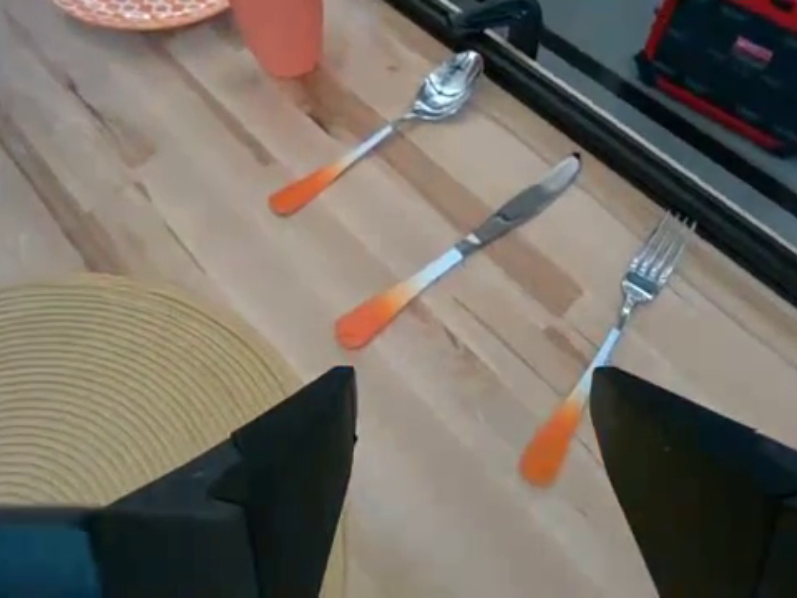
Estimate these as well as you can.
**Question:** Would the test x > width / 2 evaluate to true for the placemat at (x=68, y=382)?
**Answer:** no

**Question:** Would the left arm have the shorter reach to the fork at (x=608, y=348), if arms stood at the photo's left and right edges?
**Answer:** no

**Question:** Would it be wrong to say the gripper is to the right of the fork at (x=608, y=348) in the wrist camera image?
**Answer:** yes

